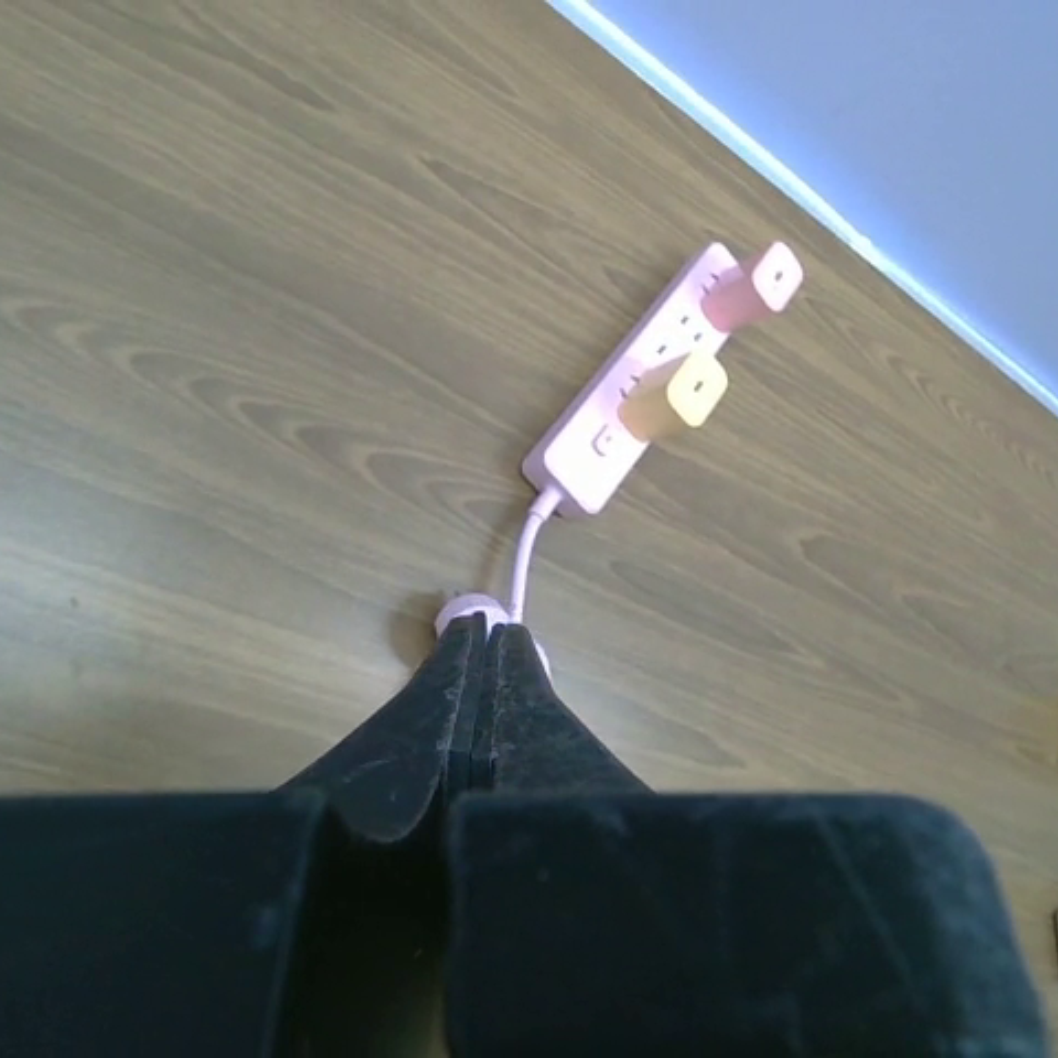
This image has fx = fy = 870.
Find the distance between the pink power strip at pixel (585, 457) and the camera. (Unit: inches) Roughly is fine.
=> The pink power strip at pixel (585, 457) sits about 18 inches away.
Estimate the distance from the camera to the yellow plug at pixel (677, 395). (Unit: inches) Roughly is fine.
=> Maybe 17 inches.
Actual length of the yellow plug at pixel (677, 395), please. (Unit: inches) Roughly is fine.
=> 2 inches or so.
